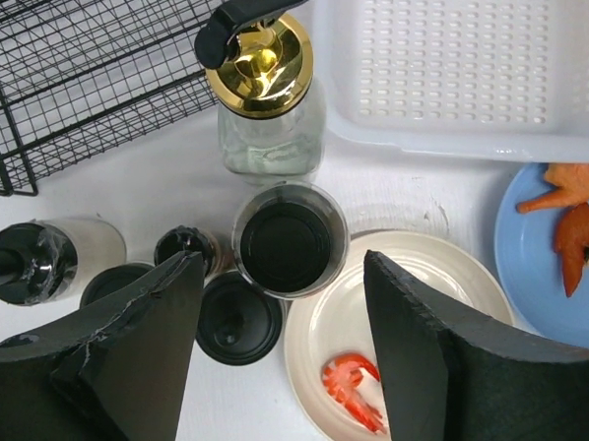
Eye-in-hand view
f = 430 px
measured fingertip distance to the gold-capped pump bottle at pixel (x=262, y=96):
2.2 inches
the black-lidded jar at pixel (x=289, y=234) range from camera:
5.6 inches
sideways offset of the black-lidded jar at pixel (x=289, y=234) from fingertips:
Right 0.1 inches
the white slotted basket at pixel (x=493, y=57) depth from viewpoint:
15.4 inches
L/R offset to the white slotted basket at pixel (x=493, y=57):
Right 7.6 inches
